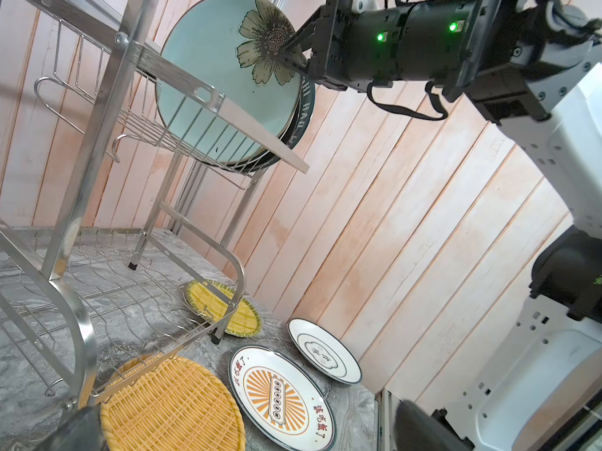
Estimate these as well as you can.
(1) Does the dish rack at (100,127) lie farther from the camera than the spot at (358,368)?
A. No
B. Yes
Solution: A
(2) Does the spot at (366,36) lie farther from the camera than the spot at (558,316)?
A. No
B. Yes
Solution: A
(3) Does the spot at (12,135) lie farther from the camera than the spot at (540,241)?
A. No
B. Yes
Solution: A
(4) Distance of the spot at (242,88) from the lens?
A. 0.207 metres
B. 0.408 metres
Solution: B
